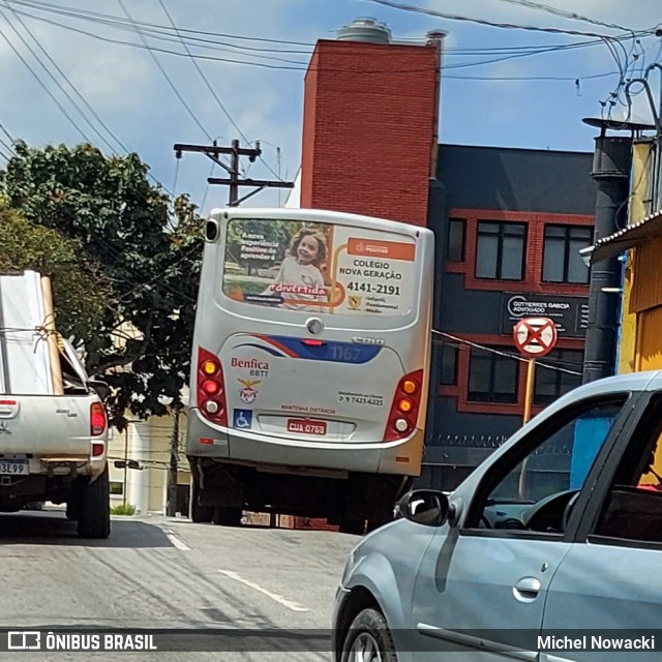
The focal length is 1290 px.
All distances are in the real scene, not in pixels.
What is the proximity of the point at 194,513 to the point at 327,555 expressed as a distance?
1.87 metres

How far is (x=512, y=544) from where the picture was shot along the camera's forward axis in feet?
15.6

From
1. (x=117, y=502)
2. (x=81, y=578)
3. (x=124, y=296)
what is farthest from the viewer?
(x=117, y=502)

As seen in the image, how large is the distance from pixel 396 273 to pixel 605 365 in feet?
34.2

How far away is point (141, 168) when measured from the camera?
33.6m

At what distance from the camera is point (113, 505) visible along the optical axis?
60.2 metres

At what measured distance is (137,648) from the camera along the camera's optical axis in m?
7.81

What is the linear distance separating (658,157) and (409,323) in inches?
331

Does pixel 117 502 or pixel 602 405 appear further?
pixel 117 502

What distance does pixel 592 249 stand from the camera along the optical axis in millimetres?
18953

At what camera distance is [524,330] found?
612 inches

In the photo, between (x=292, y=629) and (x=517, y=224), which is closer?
(x=292, y=629)

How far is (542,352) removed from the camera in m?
15.6

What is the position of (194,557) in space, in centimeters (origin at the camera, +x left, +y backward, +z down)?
(133, -1267, 222)

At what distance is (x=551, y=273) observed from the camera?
3400 centimetres

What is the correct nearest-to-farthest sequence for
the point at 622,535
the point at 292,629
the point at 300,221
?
the point at 622,535
the point at 292,629
the point at 300,221

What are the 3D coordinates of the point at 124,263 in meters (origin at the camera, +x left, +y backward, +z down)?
(5.24, -32.84, -1.72)

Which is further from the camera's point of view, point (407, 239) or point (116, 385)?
point (116, 385)

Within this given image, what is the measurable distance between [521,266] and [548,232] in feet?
3.70

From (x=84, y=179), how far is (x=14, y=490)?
2131cm

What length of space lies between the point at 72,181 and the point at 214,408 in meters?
22.1

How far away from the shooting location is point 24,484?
13.0 m

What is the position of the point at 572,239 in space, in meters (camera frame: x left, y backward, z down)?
(-6.35, -33.97, -2.41)
